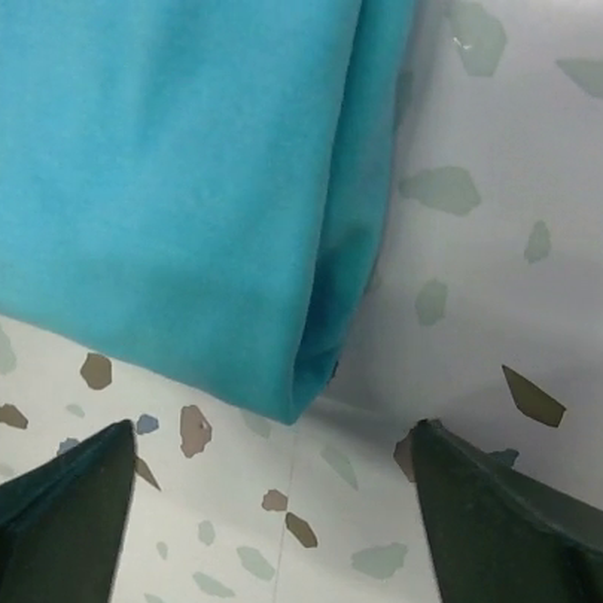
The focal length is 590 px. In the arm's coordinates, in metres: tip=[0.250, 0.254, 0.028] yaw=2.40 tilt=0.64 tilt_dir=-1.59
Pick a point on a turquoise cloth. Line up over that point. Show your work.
Turquoise cloth: at (149, 179)
Where the gripper would land: (302, 406)
Gap right in the image ≈ -0.022 m
Gap up in the image ≈ 0.063 m
Image right, in the arm's axes = (cos(yaw), sin(yaw)) = (cos(2.40), sin(2.40)) = (-0.737, 0.675)
Image up, in the arm's axes = (-sin(yaw), cos(yaw)) = (-0.675, -0.737)
Move = gap right × image right + gap up × image up = -0.022 × (-0.737, 0.675) + 0.063 × (-0.675, -0.737) = (-0.026, -0.061) m
Goal = tip + move = (0.250, 0.254) + (-0.026, -0.061) = (0.224, 0.193) m
Distance to move = √((-0.026)² + (-0.061)²) = 0.066 m
Lined up to begin with (within 0.02 m)? 0.066 ≥ 0.02, so no
